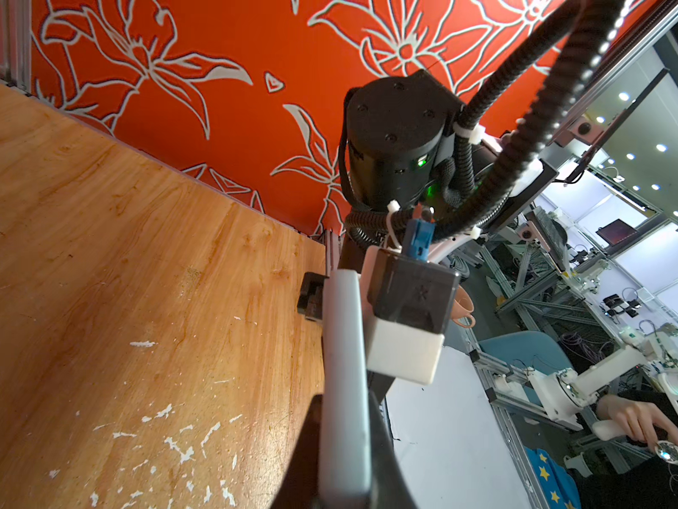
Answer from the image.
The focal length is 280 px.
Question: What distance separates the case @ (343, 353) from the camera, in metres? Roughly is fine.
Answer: 0.08 m

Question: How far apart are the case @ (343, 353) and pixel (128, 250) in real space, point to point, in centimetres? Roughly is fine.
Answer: 51 cm

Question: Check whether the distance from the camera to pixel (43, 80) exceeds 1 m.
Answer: No

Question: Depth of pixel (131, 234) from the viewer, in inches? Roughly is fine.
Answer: 19 in

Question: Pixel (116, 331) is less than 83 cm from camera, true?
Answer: Yes

